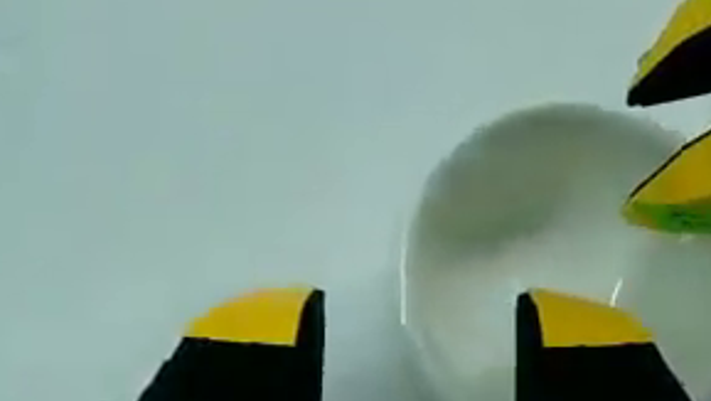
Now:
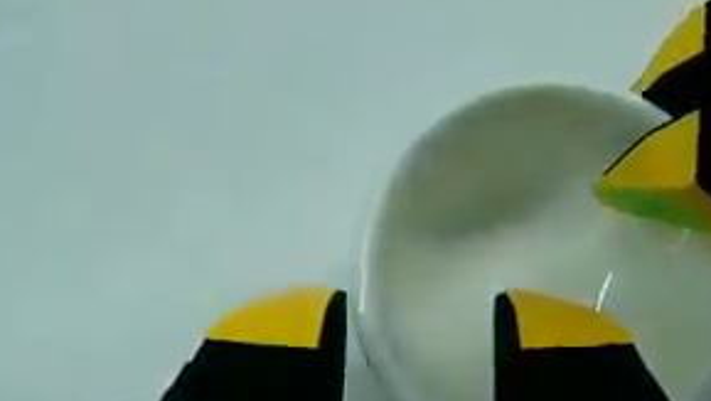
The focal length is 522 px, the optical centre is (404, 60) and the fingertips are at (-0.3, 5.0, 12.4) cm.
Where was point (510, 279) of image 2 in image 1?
[535, 283]
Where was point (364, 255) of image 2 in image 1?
[402, 267]
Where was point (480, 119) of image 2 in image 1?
[501, 136]
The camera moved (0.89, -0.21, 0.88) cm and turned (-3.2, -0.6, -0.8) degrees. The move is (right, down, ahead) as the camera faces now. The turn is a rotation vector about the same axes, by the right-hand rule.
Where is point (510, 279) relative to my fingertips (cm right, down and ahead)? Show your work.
Match in image 1: (535, 283)
Lens distortion: too large to triangulate
Depth ≈ 13.6 cm
Right of the camera ≈ 3.0 cm
Down from the camera ≈ 6.2 cm
From the fingertips = (right, down, depth) - fingertips = (3.0, 6.2, 13.6) - (-0.3, 5.0, 12.4) = (3.3, 1.2, 1.2) cm
Between the fingers? maybe
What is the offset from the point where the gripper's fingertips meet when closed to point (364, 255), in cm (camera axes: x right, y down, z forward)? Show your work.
Match in image 1: (402, 267)
Lens distortion: small
With the camera's turn undone = (402, 267) rotated by (3.2, 0.6, 0.8) degrees = (405, 234)
Parallax in x = 405 - 364 = 41 px
Pixels from centre = 405 - 404 = 1 px
Depth = (focal length · move right - pixels from centre · move ahead) / parallax = (522 · 0.89 - 1 · 0.88) / 41 = (464.58 - 0.88) / 41 = 463.7 / 41 = 11.3 cm
Right of the camera ≈ -0.9 cm
Down from the camera ≈ 4.5 cm
From the fingertips = (right, down, depth) - fingertips = (-0.9, 4.5, 11.3) - (-0.3, 5.0, 12.4) = (-0.6, -0.5, -1.1) cm
Between the fingers? yes
